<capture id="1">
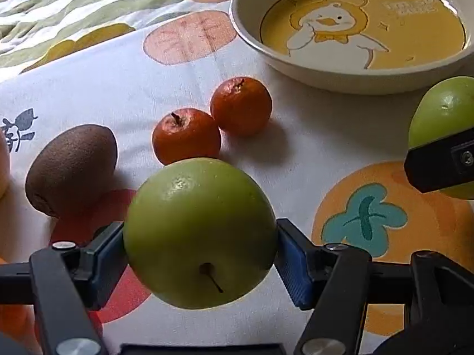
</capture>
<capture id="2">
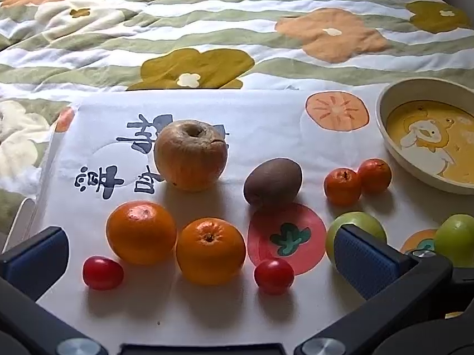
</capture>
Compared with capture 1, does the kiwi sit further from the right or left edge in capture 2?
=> left
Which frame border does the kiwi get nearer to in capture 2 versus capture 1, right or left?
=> right
